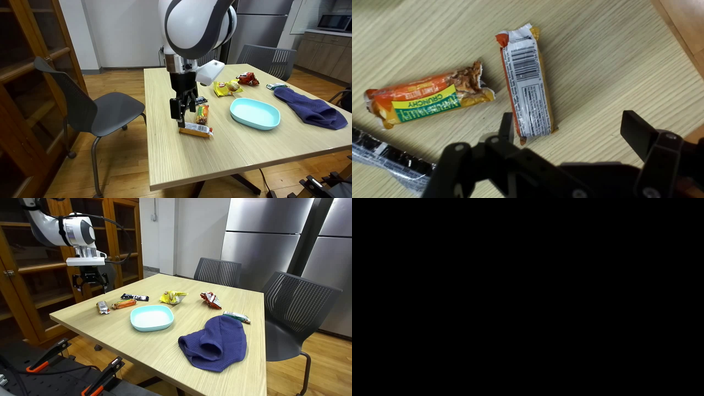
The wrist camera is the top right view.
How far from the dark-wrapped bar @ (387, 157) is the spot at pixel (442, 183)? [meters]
about 0.184 meters
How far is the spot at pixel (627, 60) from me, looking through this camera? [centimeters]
about 22.6 centimeters
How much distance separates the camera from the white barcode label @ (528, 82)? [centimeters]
about 20.3 centimeters
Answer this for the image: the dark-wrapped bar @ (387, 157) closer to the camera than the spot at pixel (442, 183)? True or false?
false
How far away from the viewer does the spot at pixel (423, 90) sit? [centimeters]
about 20.2 centimeters
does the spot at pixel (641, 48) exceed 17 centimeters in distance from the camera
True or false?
true
